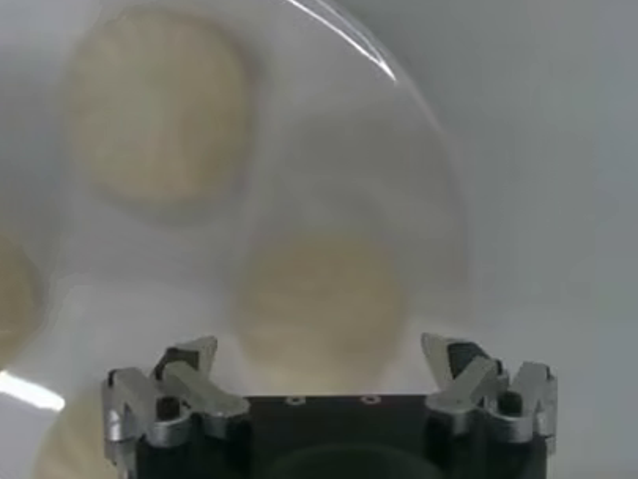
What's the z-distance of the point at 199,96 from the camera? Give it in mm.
The depth is 235 millimetres.
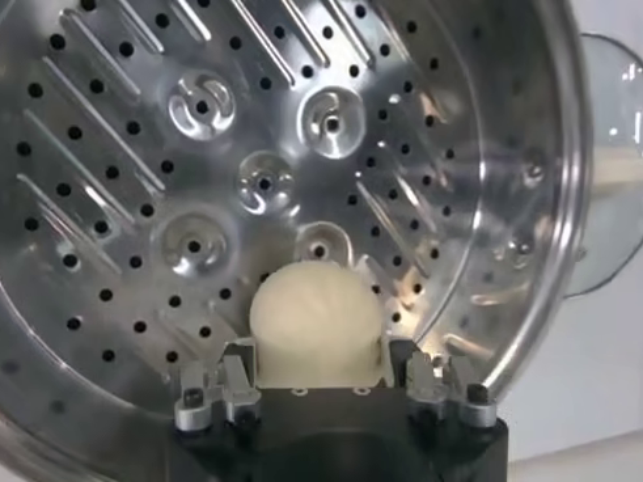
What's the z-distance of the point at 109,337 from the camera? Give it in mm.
The depth is 223 millimetres.
